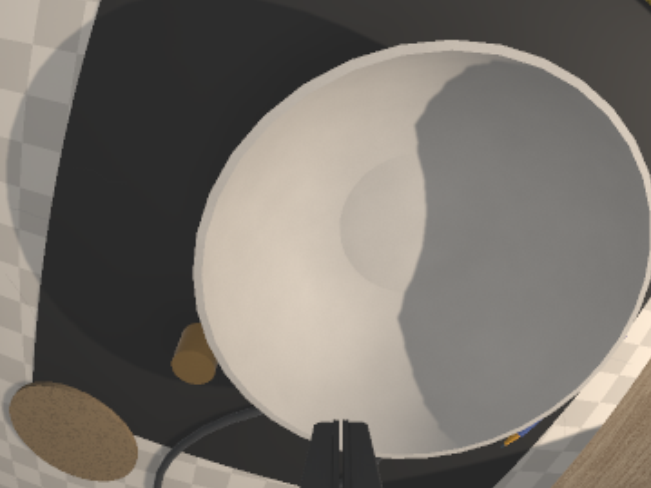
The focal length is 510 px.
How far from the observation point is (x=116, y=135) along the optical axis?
7.97 inches

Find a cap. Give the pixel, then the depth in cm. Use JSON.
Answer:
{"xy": [194, 356], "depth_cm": 22.7}

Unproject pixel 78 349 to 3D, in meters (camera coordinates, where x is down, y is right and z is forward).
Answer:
(0.060, -0.137, 0.256)

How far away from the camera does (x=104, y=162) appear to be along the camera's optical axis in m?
0.208

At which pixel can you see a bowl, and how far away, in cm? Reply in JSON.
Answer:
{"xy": [427, 247], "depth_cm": 22.3}

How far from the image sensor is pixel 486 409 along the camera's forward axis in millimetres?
213

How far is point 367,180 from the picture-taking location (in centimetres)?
20.8

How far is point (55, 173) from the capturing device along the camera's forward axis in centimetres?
21.0

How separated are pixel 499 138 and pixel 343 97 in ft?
0.227

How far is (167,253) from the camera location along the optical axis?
0.228 metres

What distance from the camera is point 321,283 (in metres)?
0.226

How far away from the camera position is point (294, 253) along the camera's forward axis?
0.704 feet

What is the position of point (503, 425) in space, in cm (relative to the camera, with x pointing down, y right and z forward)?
(8.0, 7.7, 20.3)

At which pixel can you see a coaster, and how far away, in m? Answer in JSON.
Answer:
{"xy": [73, 430], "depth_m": 0.282}
